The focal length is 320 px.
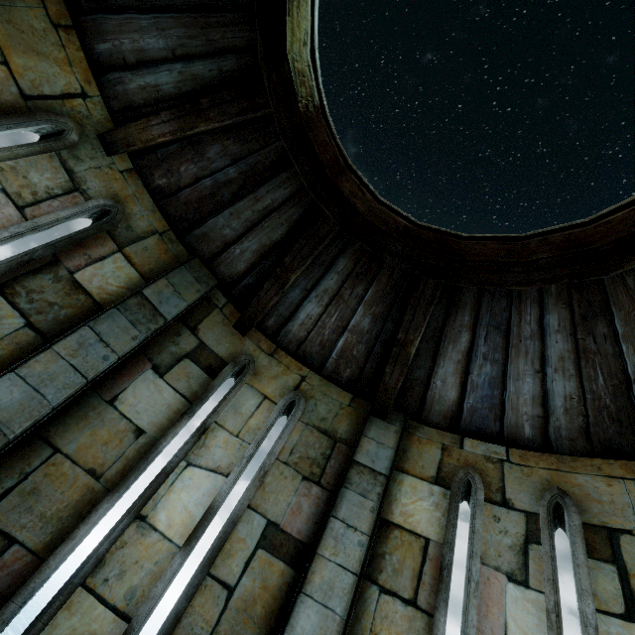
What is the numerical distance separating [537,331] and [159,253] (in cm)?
469

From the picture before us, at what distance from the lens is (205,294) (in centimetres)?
471

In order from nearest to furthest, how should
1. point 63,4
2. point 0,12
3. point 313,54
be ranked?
point 313,54 < point 0,12 < point 63,4

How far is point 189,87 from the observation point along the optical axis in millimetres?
3260

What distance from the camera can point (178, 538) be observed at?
10.7ft

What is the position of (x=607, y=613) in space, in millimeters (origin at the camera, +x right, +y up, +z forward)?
(2503, -2554, 2738)

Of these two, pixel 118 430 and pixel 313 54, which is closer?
pixel 313 54

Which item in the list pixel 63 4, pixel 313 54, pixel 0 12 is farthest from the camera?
pixel 63 4

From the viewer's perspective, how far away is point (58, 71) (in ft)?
11.1

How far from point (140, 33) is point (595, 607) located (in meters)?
6.84

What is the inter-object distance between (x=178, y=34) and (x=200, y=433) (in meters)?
4.19

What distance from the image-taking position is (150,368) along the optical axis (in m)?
3.91

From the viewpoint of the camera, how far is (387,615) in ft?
10.1

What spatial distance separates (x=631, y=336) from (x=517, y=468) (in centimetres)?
209

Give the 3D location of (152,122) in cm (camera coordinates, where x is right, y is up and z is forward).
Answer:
(-175, 206, 336)

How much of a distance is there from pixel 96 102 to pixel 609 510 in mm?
7264

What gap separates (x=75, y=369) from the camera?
330 cm

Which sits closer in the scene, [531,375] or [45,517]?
[45,517]

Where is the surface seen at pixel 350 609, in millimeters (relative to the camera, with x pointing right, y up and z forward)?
(322, -2831, 3076)

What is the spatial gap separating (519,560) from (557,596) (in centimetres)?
36

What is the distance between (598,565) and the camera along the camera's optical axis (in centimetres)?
300

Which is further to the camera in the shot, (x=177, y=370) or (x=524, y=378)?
(x=177, y=370)

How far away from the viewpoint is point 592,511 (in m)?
3.35
